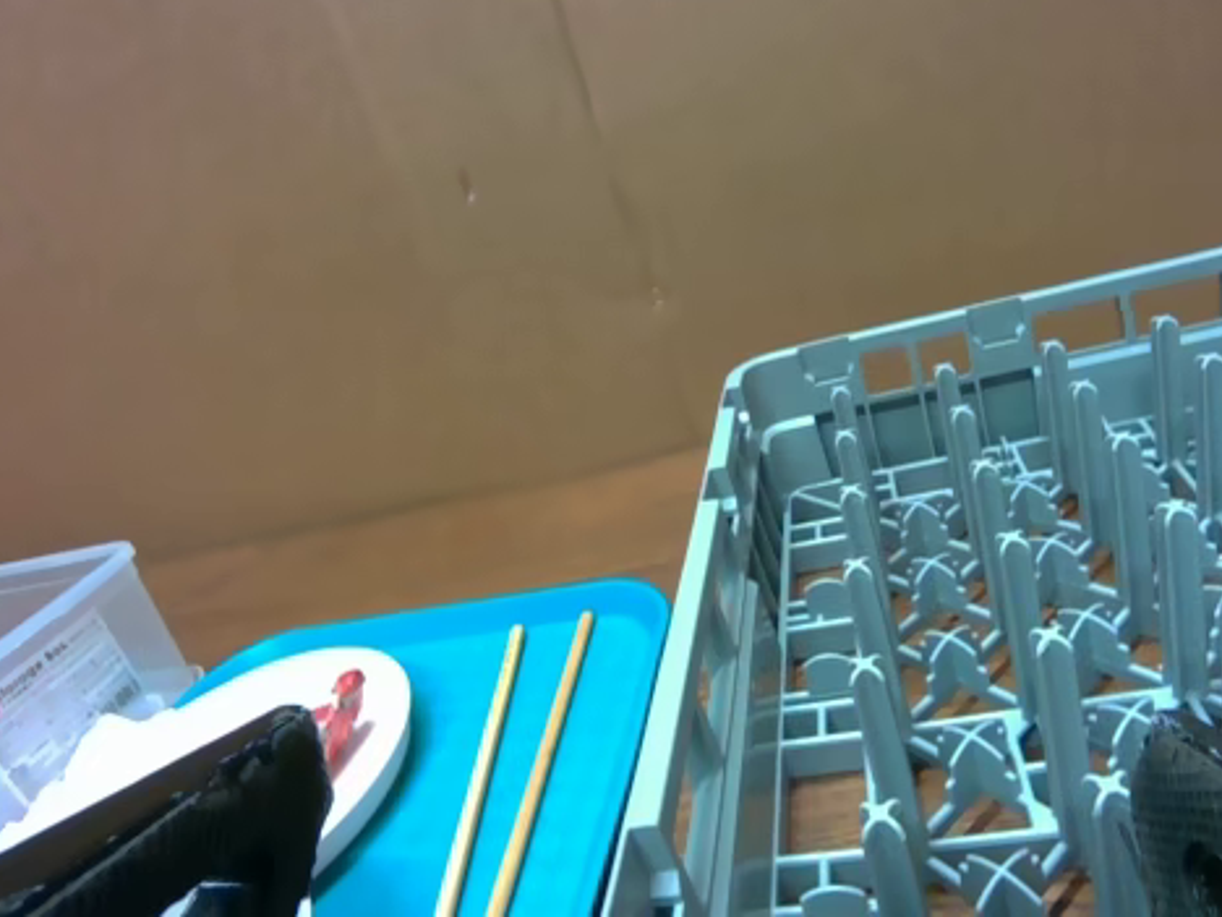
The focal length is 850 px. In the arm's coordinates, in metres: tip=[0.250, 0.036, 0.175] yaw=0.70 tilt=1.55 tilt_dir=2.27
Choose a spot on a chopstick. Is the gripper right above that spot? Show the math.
Chopstick: at (515, 638)
Where the gripper would land: below the image
Offset right in the image ≈ -0.173 m
Offset up in the image ≈ 0.301 m
Image right, in the arm's axes = (cos(yaw), sin(yaw)) = (cos(0.70), sin(0.70)) = (0.765, 0.644)
Image up, in the arm's axes = (-sin(yaw), cos(yaw)) = (-0.644, 0.765)
Move = offset right * image right + offset up * image up = -0.173 * (0.765, 0.644) + 0.301 * (-0.644, 0.765) = (-0.326, 0.119) m
Goal = tip + move = (0.250, 0.036) + (-0.326, 0.119) = (-0.076, 0.155) m
Length of the move = sqrt((-0.326)^2 + 0.119^2) = 0.347 m
Lined up (within 0.02 m)? 0.347 >= 0.02, so no
